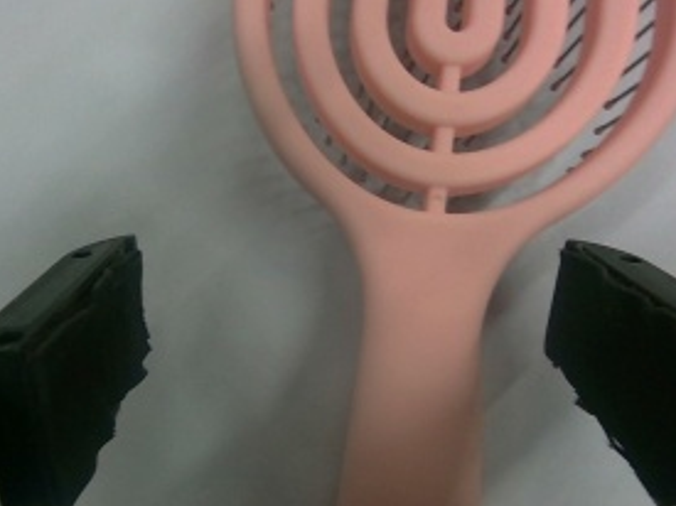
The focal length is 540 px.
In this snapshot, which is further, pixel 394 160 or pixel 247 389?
pixel 247 389

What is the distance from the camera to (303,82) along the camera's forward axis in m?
0.087

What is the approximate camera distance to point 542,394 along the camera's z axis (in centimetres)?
11.1

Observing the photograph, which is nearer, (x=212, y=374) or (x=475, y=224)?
(x=475, y=224)

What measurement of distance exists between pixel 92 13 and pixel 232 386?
9.3 cm

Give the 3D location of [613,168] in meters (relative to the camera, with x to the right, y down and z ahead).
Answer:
(0.043, -0.013, 0.088)

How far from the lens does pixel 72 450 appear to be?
66 millimetres

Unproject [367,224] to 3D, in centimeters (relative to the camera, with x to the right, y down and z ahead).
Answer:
(0.5, -0.5, 9.0)

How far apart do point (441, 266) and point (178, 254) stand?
5.8 centimetres

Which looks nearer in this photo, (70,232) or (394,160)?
(394,160)

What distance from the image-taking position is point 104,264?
8.1 cm

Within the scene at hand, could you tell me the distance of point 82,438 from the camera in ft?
0.227

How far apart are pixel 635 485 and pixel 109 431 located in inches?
3.93

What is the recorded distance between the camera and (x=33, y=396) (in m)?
0.060

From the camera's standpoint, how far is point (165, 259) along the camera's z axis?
4.52 inches

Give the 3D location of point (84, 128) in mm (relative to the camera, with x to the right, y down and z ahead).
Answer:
(-58, -29, 118)

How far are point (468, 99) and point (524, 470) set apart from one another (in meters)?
0.074

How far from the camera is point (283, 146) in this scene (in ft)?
0.288

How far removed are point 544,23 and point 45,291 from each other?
0.087m

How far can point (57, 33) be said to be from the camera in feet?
0.396
